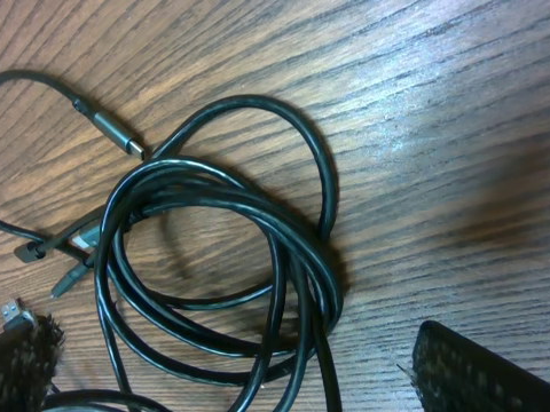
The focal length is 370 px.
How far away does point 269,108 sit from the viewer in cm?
13.4

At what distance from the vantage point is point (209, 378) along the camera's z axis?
0.158 meters

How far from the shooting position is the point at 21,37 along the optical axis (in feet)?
0.586

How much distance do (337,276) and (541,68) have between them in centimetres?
8.4

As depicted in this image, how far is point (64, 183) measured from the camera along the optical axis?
0.624 ft

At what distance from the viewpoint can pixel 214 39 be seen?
139 millimetres

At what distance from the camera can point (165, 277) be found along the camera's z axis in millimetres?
177

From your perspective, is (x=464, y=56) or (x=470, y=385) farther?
(x=464, y=56)

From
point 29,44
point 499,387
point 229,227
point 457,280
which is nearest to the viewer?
point 499,387

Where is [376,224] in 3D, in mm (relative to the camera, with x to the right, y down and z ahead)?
(35, 7, 132)

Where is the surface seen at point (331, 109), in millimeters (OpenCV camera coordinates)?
(19, -33, 128)

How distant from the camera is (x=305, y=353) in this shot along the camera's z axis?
5.30 inches

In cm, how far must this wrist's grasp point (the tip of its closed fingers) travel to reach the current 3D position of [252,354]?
6.5

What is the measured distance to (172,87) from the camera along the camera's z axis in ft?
0.494

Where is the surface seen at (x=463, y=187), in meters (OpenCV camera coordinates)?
(0.057, -0.006, 0.119)

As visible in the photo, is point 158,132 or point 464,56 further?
point 158,132

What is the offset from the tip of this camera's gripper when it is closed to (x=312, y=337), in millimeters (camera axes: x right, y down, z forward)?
(22, 12, 40)

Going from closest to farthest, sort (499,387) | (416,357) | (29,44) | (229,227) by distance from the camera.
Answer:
(499,387) → (416,357) → (229,227) → (29,44)

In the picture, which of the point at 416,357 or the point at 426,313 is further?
the point at 426,313

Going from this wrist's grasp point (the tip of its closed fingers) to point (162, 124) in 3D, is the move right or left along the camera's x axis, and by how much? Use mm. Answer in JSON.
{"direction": "left", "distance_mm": 40}

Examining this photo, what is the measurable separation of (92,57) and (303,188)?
116 millimetres

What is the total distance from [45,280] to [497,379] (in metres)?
0.235

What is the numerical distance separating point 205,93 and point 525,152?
0.108 metres

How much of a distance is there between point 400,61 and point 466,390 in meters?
0.091

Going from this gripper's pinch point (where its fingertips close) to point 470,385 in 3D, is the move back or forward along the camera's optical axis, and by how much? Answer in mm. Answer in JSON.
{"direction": "back", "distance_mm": 17}

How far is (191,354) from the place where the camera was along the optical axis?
18.2 cm

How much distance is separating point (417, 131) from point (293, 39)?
0.051 m
